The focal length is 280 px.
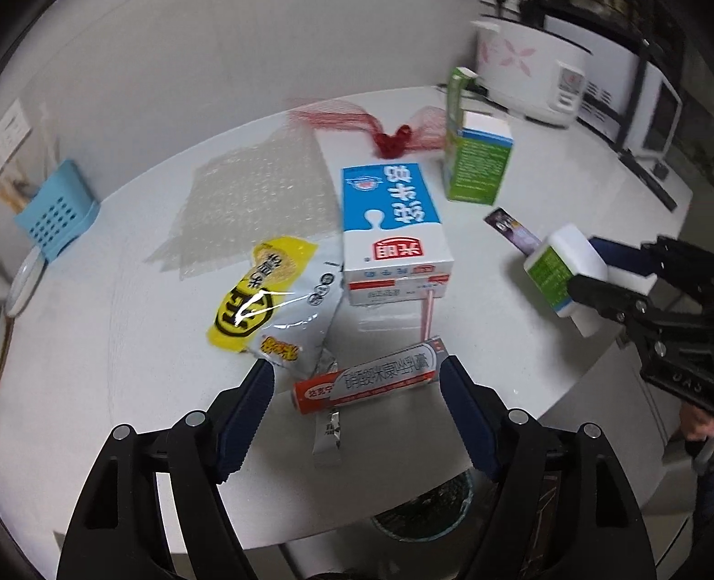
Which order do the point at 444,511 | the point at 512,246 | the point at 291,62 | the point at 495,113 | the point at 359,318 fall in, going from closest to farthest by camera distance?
the point at 359,318
the point at 512,246
the point at 291,62
the point at 495,113
the point at 444,511

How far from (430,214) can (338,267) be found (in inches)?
2.90

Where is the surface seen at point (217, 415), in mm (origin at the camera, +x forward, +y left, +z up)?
(73, 43, -39)

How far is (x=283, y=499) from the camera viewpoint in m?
0.123

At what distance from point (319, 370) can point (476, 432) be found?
0.361 ft

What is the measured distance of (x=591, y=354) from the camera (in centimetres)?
15.2

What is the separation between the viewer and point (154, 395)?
159 mm

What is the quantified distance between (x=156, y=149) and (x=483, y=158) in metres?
0.501

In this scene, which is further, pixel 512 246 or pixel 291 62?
pixel 291 62

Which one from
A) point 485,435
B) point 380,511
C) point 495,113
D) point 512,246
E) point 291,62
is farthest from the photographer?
point 495,113

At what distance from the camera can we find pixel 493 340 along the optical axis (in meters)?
0.168

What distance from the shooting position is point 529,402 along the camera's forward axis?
0.467 ft

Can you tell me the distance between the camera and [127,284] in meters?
0.223

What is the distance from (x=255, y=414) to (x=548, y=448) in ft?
0.316

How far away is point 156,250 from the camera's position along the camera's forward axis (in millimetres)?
244

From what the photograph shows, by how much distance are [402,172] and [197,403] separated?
22.9 centimetres

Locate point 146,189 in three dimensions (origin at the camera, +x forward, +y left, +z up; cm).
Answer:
(33.0, 33.4, 16.2)

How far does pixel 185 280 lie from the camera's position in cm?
21.6

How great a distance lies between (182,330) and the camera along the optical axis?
0.620ft

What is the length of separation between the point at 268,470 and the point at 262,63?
0.525m

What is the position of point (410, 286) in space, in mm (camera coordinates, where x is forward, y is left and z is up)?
(172, -33, 2)

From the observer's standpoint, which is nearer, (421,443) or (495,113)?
(421,443)

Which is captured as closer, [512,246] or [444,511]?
[512,246]
